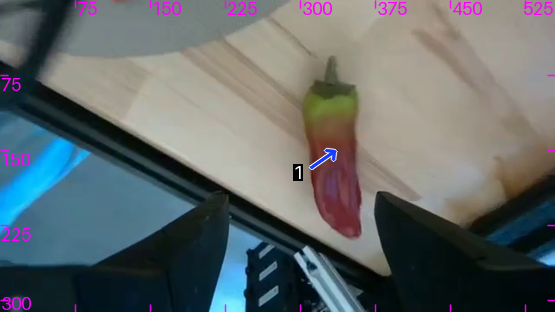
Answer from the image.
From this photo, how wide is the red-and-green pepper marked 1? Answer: 3.0 centimeters.
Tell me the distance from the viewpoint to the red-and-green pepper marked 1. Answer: 17.6 centimeters.
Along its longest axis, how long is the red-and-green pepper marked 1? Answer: 12.2 centimeters.
